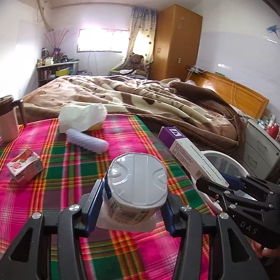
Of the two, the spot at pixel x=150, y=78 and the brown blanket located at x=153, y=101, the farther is the spot at pixel x=150, y=78.
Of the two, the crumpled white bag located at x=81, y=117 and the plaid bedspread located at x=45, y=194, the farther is the crumpled white bag.
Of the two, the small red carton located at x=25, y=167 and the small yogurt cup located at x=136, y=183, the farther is the small red carton.
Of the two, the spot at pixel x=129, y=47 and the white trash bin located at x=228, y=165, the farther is the spot at pixel x=129, y=47.
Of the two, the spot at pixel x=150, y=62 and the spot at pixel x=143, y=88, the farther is the spot at pixel x=150, y=62.
